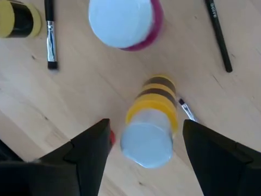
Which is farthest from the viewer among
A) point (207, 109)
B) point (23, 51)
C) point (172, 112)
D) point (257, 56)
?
point (23, 51)

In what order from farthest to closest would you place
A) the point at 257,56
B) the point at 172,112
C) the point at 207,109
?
1. the point at 207,109
2. the point at 257,56
3. the point at 172,112

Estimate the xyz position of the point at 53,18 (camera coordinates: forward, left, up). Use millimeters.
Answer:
(177, 78, 80)

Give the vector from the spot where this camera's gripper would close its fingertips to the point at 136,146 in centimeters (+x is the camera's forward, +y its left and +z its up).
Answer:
(-1.8, 0.8, -0.7)

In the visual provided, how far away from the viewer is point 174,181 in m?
0.214

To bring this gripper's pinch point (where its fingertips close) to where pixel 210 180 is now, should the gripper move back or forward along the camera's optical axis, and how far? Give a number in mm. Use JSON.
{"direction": "back", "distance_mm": 33}

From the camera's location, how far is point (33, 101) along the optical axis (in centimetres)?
22.0

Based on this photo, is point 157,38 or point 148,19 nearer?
point 148,19

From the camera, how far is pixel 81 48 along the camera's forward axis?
0.601ft

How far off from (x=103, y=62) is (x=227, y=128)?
0.144 m

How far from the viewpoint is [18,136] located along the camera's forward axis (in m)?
0.246

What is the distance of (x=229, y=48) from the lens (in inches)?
6.09

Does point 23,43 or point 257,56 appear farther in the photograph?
point 23,43

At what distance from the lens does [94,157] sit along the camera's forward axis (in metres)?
0.076

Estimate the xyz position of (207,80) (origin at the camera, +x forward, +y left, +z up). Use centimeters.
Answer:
(16.8, -7.4, 1.6)

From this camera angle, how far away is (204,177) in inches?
3.23

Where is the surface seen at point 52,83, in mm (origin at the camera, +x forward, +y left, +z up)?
(205, 91, 17)

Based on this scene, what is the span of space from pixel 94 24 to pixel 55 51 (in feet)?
0.436

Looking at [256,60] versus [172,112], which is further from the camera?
[256,60]

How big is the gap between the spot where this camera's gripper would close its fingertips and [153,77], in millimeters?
77

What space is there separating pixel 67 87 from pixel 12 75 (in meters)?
0.073

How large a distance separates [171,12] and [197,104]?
0.298 feet

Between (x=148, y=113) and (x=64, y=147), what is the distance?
0.157 feet

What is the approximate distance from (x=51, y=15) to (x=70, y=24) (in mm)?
20

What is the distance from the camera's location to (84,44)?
18.1 centimetres

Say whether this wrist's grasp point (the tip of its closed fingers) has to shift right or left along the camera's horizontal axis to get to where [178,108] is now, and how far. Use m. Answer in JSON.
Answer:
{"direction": "right", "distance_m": 0.038}

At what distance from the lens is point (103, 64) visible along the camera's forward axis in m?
0.184
